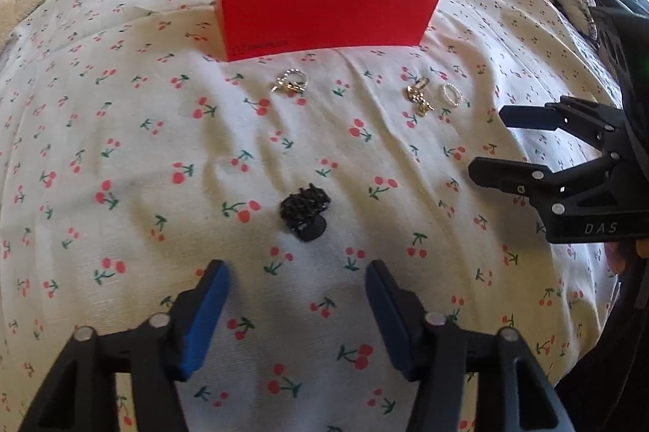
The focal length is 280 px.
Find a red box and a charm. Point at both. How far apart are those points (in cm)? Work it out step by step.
Red box: pixel (324, 20), depth ≈ 17.0 cm
Charm: pixel (290, 82), depth ≈ 17.3 cm
Difference in the image plane ≈ 5.8 cm
Depth difference = 17.3 − 17.0 = 0.3 cm
Straight-line distance = √(difference in the image plane² + depth difference²) = √(5.8² + 0.3²) = 5.8 cm
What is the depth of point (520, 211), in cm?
13.4
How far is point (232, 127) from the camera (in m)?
0.150
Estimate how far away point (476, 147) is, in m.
0.167
